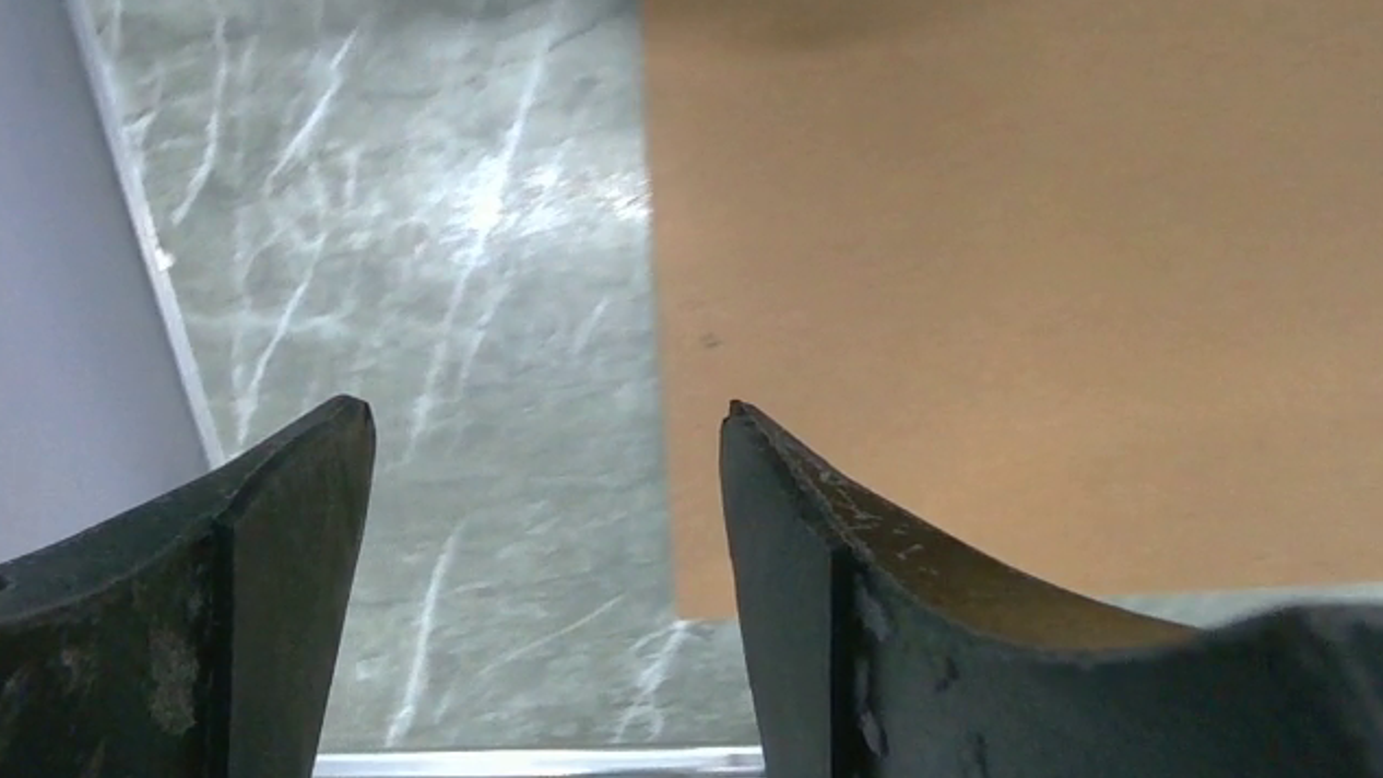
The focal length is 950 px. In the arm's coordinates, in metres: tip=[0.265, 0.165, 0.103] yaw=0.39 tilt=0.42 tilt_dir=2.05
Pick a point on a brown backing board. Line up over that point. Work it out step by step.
Brown backing board: pixel (1076, 18)
Spot straight below the gripper: (573, 199)
Error right in the picture ≈ 0.111 m
Error up in the picture ≈ 0.047 m
Picture right, in the arm's axes = (cos(yaw), sin(yaw)) = (cos(0.39), sin(0.39)) = (0.925, 0.380)
Picture up, in the arm's axes = (-sin(yaw), cos(yaw)) = (-0.380, 0.925)
Move = error right × picture right + error up × picture up = 0.111 × (0.925, 0.380) + 0.047 × (-0.380, 0.925) = (0.085, 0.086) m
Goal = tip + move = (0.265, 0.165) + (0.085, 0.086) = (0.350, 0.251) m
Distance to move = √(0.085² + 0.086²) = 0.121 m
Lined up before moving (within 0.02 m)? 0.121 ≥ 0.02, so no
